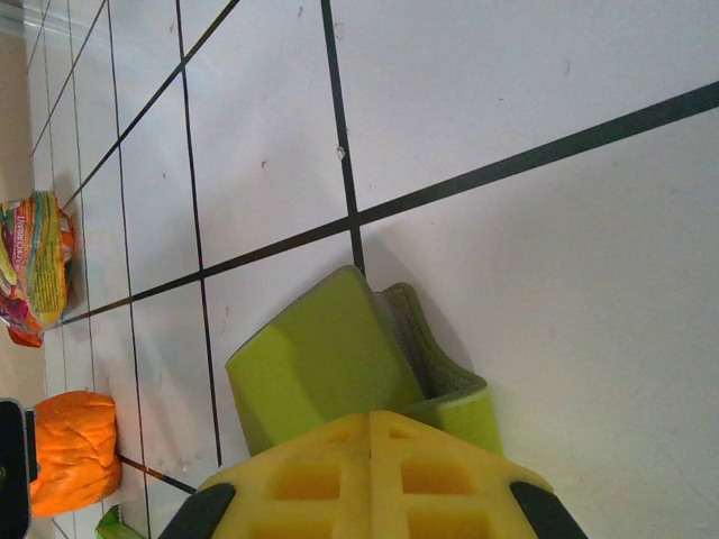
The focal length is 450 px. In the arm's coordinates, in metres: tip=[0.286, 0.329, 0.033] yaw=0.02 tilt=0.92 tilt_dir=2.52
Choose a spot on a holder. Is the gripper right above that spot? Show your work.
Holder: at (326, 359)
Going straight down, the gripper lands at: (434, 416)
Offset right in the image ≈ -0.019 m
Offset up in the image ≈ 0.014 m
Image right, in the arm's axes = (cos(yaw), sin(yaw)) = (cos(0.02), sin(0.02)) = (1.000, 0.020)
Image up, in the arm's axes = (-sin(yaw), cos(yaw)) = (-0.020, 1.000)
Move = offset right * image right + offset up * image up = -0.019 * (1.000, 0.020) + 0.014 * (-0.020, 1.000) = (-0.019, 0.014) m
Goal = tip + move = (0.286, 0.329) + (-0.019, 0.014) = (0.267, 0.343) m
Distance to move = sqrt((-0.019)^2 + 0.014^2) = 0.024 m
Lined up (within 0.02 m)? 0.024 >= 0.02, so no
